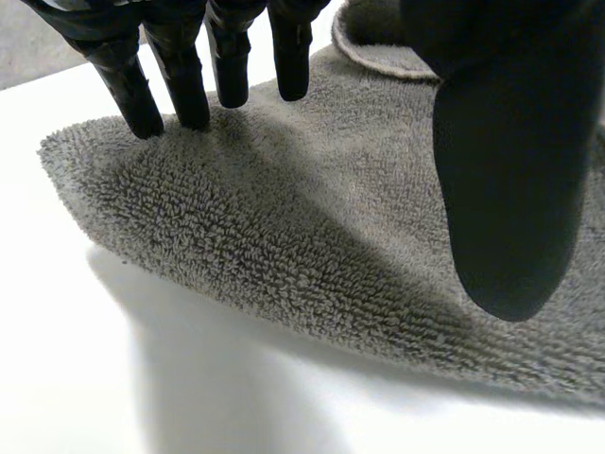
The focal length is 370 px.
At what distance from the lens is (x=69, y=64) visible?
65.7 centimetres

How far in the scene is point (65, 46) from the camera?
25.41 inches

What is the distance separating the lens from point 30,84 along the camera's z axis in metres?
0.616

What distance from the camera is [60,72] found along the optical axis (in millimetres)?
644

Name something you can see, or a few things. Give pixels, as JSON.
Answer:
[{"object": "terry", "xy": [312, 236]}]

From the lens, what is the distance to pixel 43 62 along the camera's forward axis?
2.085 ft
